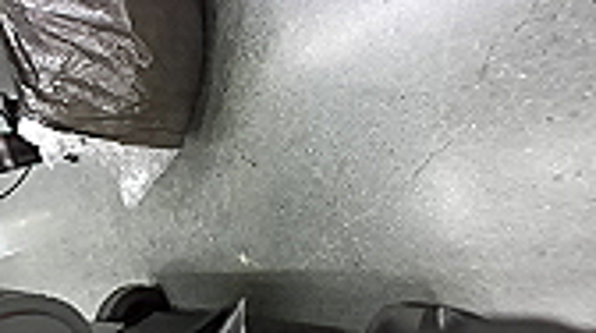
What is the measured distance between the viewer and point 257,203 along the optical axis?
0.514 m

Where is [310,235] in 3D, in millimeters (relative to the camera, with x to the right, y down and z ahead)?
(19, 101, 469)

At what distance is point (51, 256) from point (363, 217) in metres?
1.111

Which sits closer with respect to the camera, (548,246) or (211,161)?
(548,246)

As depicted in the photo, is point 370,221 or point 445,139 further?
point 370,221

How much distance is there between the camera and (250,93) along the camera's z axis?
1.579 feet

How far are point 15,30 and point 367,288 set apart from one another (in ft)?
1.754

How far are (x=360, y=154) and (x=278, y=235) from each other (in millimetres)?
191

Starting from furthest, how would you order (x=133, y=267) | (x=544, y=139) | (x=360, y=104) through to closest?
(x=133, y=267) > (x=360, y=104) > (x=544, y=139)

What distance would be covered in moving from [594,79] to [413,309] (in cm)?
26.3

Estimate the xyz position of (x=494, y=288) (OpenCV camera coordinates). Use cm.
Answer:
(21.6, 13.4, 35.0)

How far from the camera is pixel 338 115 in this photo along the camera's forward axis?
0.413 m

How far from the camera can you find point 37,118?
0.411 m

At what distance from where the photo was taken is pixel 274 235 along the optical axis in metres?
0.506

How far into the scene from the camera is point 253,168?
0.504 m

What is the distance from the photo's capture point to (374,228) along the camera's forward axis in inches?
16.27

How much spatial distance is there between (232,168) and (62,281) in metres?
0.905

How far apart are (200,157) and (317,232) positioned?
25.0cm

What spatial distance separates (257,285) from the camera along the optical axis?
1.799ft

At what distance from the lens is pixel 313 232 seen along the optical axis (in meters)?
0.465

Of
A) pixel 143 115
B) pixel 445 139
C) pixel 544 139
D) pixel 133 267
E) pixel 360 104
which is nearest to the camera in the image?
pixel 544 139

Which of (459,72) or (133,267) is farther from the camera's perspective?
(133,267)

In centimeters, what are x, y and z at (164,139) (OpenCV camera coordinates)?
(-19.8, -4.0, 48.0)
